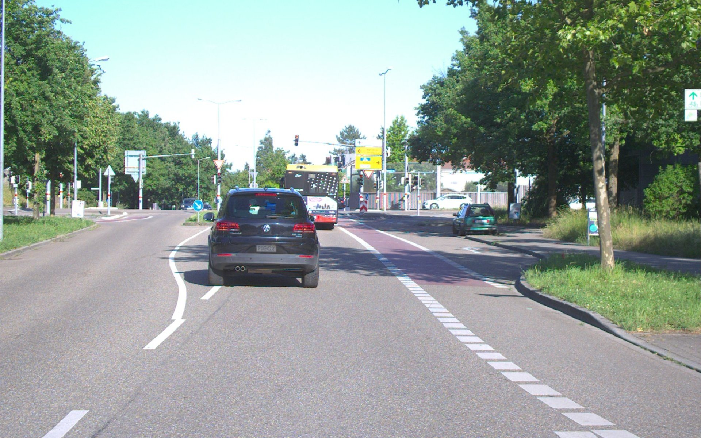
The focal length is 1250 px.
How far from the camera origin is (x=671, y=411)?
956cm

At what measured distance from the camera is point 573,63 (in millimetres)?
22459

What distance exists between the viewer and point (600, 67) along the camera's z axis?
68.6 feet

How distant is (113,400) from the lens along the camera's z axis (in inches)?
371

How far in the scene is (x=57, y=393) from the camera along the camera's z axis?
9.79 m

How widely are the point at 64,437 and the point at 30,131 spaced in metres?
36.9

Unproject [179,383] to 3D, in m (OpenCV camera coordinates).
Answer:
(-1.40, 1.39, 10.37)

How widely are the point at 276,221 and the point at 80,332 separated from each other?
6.18m

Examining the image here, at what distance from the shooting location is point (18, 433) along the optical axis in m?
8.15

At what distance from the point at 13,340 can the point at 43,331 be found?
764 mm

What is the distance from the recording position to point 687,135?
40.1m

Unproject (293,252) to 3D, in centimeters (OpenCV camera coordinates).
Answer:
(-88, 60, 2003)

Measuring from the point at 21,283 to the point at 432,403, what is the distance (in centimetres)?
1368

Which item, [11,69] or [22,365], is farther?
[11,69]

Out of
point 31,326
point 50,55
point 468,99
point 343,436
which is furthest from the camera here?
point 468,99

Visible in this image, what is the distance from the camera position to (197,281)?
22.1 meters

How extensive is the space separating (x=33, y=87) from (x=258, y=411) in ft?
118

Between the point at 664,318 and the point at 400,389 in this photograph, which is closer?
the point at 400,389

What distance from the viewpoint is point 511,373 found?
11.4 meters

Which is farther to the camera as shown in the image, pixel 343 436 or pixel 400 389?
pixel 400 389

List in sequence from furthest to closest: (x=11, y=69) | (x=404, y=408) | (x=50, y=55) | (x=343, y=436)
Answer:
(x=50, y=55) → (x=11, y=69) → (x=404, y=408) → (x=343, y=436)

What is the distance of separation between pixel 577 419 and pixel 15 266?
2016 cm

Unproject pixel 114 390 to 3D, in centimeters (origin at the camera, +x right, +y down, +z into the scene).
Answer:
(-184, 138, 987)
